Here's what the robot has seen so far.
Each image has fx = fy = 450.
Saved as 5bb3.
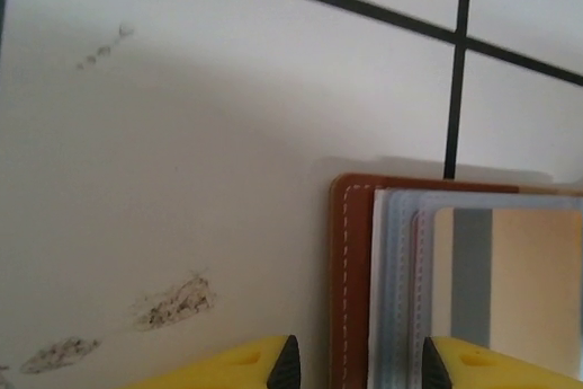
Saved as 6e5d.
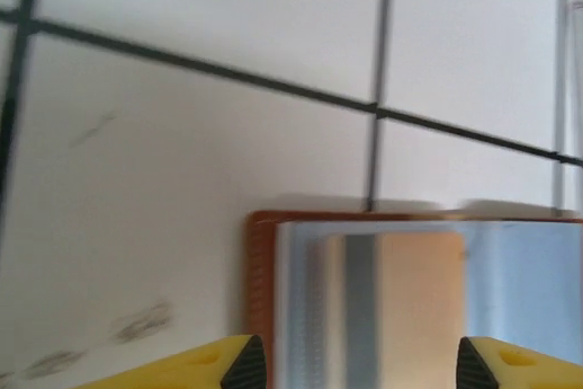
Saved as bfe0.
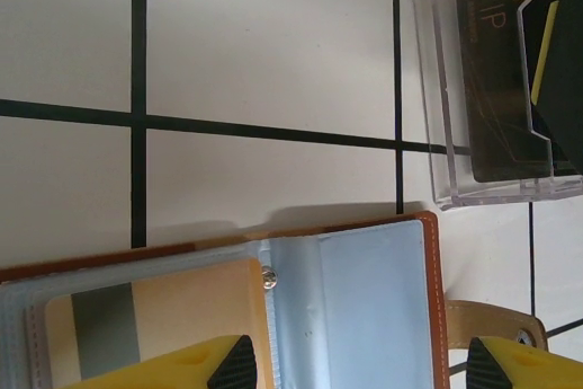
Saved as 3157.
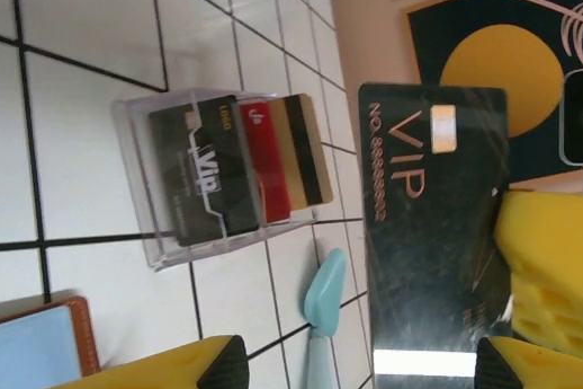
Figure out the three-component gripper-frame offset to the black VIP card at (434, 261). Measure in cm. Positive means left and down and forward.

(-1.8, -0.9, 2.3)

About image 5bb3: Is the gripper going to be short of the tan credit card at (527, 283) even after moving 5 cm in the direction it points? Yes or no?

No

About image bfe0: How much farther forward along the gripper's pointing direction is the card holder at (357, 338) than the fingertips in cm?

5.0

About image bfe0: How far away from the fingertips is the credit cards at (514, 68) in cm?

14.1

